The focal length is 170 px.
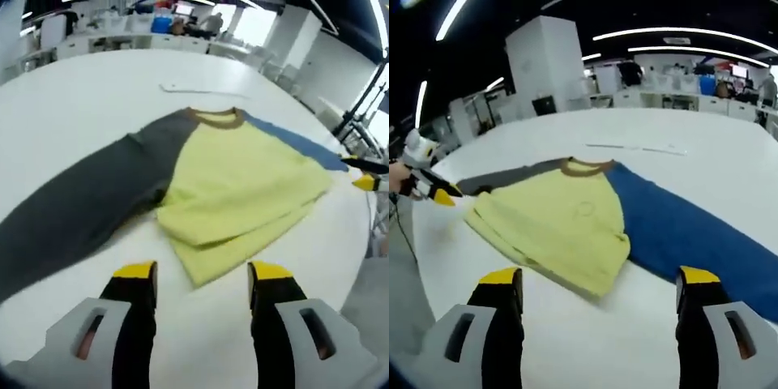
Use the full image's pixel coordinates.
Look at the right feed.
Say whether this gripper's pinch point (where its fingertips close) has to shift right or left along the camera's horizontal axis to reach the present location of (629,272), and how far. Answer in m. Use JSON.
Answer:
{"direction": "right", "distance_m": 0.028}

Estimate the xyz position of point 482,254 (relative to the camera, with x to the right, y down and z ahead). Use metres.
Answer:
(-0.171, 0.098, 0.240)

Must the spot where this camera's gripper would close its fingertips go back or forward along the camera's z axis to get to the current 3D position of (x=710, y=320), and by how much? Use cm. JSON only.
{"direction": "back", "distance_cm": 8.3}

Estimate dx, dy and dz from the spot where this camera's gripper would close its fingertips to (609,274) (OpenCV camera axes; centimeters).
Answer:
(0.2, 2.4, 3.0)

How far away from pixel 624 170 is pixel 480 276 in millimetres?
326

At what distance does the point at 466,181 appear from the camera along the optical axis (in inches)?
20.69

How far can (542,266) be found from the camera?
0.674 ft

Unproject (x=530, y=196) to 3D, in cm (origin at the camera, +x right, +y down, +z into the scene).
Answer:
(-10.7, 0.4, 33.6)

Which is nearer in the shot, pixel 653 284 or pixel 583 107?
pixel 653 284

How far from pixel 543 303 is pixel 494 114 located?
6.576 m

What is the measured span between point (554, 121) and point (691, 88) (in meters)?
1.883

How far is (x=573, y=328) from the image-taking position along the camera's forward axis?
0.443ft

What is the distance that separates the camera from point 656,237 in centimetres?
20.0

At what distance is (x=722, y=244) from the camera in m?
0.157

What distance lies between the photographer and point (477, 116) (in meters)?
4.921

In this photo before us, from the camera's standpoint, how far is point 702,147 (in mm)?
371

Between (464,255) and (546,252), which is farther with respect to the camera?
(464,255)

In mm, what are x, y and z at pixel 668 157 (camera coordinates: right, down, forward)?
(196, -87, 360)

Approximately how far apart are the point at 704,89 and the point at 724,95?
11.32 inches

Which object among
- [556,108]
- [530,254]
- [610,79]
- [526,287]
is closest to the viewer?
[526,287]

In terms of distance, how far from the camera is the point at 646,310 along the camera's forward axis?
0.439ft

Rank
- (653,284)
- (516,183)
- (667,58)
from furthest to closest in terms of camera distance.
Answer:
(667,58), (516,183), (653,284)

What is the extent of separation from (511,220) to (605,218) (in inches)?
6.29

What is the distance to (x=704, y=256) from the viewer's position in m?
0.157

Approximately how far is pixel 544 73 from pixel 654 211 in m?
3.074

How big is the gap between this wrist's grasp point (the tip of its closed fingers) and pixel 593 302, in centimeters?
6.7

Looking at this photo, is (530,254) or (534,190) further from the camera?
(534,190)
